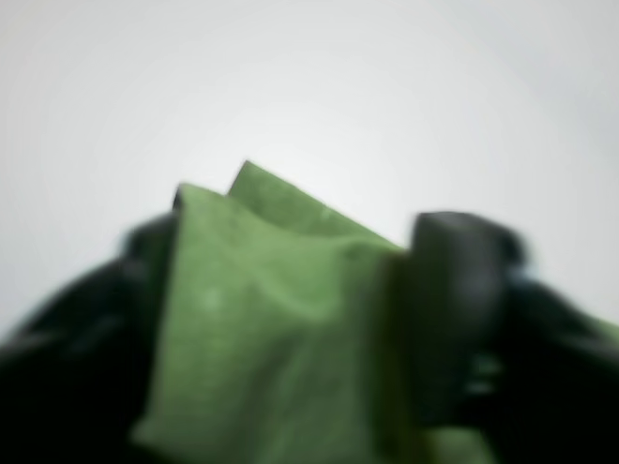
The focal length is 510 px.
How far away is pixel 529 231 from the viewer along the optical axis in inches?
6.30

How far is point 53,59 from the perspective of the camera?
16.2cm

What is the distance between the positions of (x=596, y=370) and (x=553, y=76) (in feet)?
0.481

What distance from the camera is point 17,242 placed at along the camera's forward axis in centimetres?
14.0

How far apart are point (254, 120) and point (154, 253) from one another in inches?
3.33

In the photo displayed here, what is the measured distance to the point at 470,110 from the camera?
0.174 m

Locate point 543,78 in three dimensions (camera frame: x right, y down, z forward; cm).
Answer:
(8.2, -5.3, 18.3)

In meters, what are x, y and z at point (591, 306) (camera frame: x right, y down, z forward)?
(0.086, 0.023, 0.154)

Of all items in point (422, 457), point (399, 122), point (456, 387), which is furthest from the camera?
point (399, 122)

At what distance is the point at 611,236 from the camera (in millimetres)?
163

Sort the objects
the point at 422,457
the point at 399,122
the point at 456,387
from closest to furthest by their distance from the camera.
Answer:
1. the point at 456,387
2. the point at 422,457
3. the point at 399,122

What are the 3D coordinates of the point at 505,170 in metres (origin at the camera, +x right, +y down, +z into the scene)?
(0.063, -0.020, 0.167)

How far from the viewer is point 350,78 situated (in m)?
0.173

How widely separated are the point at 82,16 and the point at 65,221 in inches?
2.77

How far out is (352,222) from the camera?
6.01 inches

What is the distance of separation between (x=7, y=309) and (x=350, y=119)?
0.114m

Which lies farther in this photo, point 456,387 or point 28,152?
point 28,152

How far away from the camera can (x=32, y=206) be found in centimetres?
14.4

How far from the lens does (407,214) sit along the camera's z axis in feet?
0.516

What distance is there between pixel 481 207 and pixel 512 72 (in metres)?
0.054

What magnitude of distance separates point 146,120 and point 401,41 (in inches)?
3.53

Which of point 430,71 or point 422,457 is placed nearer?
point 422,457

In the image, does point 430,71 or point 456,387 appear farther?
point 430,71
